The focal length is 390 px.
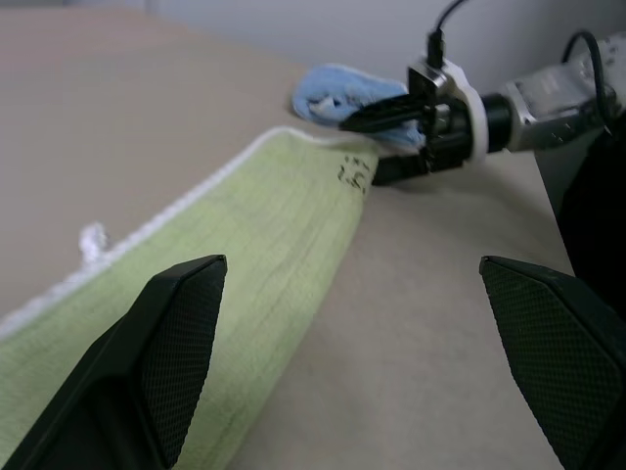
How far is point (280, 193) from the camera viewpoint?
0.936 ft

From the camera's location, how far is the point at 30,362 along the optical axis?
0.501 ft

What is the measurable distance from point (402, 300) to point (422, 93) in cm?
18.4

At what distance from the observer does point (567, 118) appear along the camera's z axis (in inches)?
11.57

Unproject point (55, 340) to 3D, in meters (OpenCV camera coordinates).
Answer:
(-0.109, 0.044, 0.162)

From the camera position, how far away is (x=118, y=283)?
189 mm

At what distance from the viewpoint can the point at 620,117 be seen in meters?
0.290

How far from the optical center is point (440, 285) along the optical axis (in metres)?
0.256

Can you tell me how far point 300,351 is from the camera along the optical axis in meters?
0.189

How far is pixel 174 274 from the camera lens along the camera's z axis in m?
0.079

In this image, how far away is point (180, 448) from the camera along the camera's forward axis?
7.2 centimetres

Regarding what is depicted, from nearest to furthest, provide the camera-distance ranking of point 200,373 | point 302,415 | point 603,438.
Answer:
point 603,438, point 200,373, point 302,415

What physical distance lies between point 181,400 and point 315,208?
0.216 meters

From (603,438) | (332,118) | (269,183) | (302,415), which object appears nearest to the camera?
(603,438)

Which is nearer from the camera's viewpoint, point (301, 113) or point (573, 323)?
point (573, 323)

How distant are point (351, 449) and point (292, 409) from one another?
2.9 centimetres

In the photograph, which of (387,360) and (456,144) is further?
(456,144)

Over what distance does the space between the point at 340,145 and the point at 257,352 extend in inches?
9.28

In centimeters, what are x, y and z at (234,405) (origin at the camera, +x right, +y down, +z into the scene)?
(-3.2, 6.8, 15.5)

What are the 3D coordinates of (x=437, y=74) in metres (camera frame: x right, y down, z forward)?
(0.101, -0.132, 0.310)

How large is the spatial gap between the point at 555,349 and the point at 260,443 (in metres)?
0.118

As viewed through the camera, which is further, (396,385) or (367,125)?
(367,125)

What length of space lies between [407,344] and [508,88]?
234 millimetres
